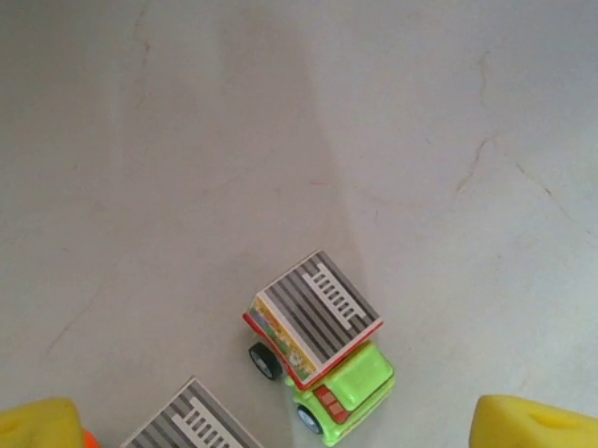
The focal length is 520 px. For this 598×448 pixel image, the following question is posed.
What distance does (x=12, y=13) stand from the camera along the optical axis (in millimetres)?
221

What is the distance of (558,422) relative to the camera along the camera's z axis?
0.08 metres

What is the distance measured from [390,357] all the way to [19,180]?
14.9 centimetres

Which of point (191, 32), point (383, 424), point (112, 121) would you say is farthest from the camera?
point (191, 32)

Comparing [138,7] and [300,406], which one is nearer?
[300,406]

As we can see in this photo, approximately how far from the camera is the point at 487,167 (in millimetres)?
236

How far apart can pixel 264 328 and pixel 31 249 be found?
0.09 meters

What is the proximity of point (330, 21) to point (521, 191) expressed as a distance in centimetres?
12.1

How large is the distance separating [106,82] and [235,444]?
0.517 feet

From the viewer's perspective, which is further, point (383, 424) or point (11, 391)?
point (383, 424)

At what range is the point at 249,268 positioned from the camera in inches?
7.46

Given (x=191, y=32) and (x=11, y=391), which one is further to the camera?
(x=191, y=32)

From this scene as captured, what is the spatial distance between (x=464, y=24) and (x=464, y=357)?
17.9cm

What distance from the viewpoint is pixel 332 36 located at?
25.5 cm

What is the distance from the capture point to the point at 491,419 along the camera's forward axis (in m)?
0.09

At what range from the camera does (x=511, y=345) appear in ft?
0.65

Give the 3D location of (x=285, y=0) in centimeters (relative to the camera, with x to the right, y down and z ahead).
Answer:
(-0.7, -11.1, 26.1)

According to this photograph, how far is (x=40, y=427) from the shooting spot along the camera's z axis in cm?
7.7

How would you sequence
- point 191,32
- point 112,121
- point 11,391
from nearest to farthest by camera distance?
point 11,391, point 112,121, point 191,32

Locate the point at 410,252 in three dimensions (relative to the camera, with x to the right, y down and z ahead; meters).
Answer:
(0.043, 0.011, 0.207)

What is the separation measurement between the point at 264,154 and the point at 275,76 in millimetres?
44

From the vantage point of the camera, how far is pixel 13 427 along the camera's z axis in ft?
0.25

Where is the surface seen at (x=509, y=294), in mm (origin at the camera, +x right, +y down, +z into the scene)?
(82, 28, 208)
